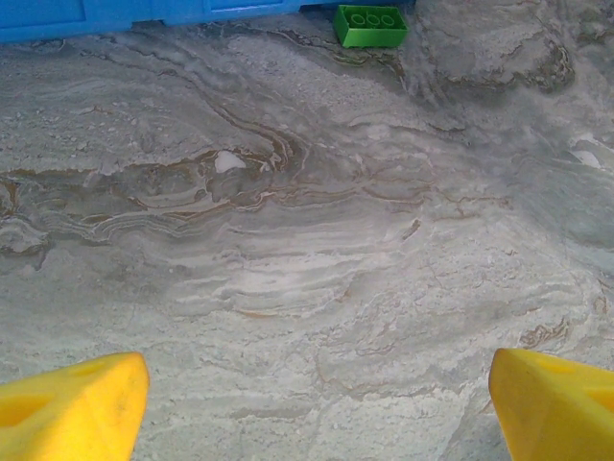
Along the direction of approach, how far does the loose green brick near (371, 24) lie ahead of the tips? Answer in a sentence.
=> For the fingertips to be even with the loose green brick near (371, 24), the arm must advance 32.9 centimeters.
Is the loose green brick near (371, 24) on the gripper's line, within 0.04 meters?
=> No.
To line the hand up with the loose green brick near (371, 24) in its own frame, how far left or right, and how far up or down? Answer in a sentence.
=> To line the gripper up with the loose green brick near (371, 24) in its own frame, it should move 5.1 centimeters right and 9.5 centimeters up.
